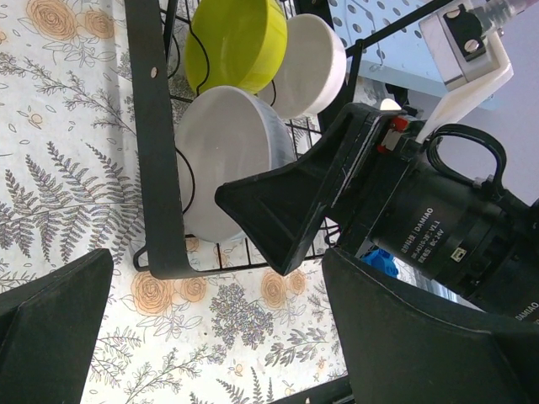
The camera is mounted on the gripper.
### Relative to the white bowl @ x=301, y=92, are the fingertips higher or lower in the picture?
The fingertips are lower in the picture.

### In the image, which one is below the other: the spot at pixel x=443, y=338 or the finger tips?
In the image, the spot at pixel x=443, y=338 is below the finger tips.

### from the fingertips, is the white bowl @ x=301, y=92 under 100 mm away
No

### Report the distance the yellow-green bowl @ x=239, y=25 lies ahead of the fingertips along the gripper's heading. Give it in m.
Around 0.266 m forward.

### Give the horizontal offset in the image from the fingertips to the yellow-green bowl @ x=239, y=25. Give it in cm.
1.6 cm right or so.

